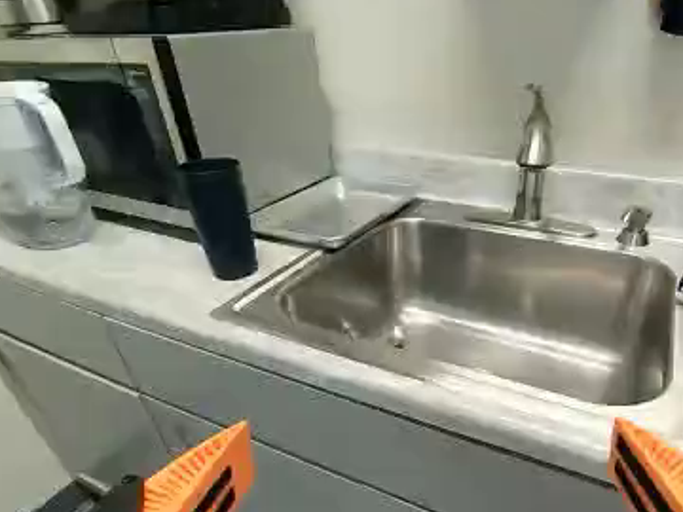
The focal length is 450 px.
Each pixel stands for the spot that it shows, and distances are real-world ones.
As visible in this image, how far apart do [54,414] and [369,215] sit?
2.850ft

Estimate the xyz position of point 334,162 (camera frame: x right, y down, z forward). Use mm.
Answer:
(-8, -211, 1122)

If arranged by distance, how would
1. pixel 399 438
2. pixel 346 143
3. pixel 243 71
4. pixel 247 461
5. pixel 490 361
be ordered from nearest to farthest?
pixel 247 461, pixel 399 438, pixel 490 361, pixel 243 71, pixel 346 143

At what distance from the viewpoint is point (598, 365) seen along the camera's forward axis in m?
0.711

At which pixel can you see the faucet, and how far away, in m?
(534, 162), 0.762 m

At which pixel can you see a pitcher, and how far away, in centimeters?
[27, 169], 85.5 centimeters

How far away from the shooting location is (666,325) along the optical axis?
1.714 feet

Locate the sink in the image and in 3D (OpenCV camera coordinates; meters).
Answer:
(484, 302), at (0.282, 0.091, 0.859)

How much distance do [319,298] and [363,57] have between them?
0.542 metres

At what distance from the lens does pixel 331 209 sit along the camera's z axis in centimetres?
97.6

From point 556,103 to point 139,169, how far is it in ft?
2.439

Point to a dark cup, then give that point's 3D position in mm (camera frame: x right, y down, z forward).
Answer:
(221,217), at (-162, -48, 691)

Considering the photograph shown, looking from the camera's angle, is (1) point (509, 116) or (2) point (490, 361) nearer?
(2) point (490, 361)

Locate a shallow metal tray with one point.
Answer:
(302,222)

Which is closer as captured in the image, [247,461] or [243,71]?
[247,461]

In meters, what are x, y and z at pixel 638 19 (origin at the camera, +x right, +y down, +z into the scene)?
(0.471, -0.377, 0.707)

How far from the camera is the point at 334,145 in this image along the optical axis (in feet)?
3.647

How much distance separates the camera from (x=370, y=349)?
542mm

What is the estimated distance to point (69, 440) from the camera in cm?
117.9

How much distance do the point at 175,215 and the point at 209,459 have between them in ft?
2.609

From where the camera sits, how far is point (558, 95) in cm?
81.5

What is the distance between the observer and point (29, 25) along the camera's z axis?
95.1 centimetres
